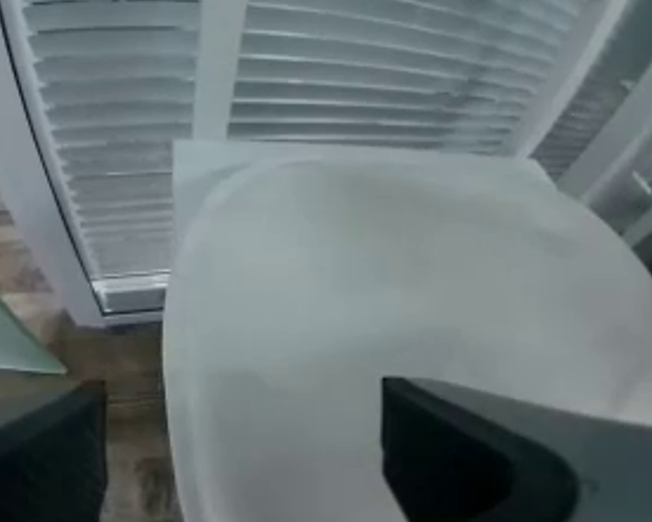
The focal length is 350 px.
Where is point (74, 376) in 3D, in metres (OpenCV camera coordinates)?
(-0.412, 0.211, 0.503)

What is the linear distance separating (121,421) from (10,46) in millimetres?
552

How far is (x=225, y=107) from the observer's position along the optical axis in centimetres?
24.1

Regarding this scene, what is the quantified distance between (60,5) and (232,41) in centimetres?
13.5

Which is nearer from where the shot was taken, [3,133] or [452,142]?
[3,133]

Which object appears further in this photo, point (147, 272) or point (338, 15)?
point (147, 272)

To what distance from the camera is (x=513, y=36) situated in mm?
320

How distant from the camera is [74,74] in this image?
215mm

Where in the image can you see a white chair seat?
[253,171]

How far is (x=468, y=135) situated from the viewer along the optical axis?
1.404 feet

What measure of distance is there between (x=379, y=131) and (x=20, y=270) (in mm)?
694

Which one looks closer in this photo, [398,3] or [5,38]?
[5,38]

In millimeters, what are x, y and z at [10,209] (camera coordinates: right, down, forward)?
(-329, -46, 282)

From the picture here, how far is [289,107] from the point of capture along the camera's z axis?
0.314m

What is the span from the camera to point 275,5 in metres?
0.224

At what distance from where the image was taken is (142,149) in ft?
1.017

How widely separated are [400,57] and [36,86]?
331 millimetres

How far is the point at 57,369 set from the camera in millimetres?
479
